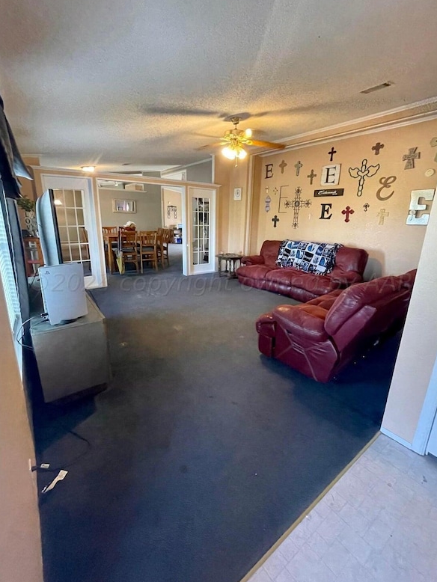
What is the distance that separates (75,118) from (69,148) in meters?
2.29

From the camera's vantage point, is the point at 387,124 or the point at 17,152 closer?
the point at 17,152

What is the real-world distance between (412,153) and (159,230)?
5449 mm

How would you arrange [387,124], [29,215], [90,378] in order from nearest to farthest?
1. [90,378]
2. [387,124]
3. [29,215]

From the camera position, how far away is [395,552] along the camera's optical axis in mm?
1173

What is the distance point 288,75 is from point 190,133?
217 centimetres

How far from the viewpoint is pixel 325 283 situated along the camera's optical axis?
13.4 feet

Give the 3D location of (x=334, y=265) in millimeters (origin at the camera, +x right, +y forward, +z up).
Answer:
(1952, 4422, 427)

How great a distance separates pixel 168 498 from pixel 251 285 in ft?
13.5

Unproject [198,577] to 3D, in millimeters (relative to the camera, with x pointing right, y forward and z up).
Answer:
(-80, 1103, -1162)

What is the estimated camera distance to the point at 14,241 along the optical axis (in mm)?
2266

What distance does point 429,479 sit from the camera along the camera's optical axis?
1.49m

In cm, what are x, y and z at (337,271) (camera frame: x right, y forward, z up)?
(197, 431, 33)

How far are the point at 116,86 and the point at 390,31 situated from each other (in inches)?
93.3

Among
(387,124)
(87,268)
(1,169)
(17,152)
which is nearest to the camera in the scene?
(1,169)

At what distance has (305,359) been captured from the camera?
2274 mm

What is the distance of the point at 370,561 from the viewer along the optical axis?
114cm

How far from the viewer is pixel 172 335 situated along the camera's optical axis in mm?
3183

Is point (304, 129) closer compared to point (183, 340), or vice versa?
point (183, 340)

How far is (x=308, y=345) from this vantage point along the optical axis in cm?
218

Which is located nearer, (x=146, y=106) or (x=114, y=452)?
(x=114, y=452)

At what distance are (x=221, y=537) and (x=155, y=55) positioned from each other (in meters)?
3.17

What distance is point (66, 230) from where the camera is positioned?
193 inches
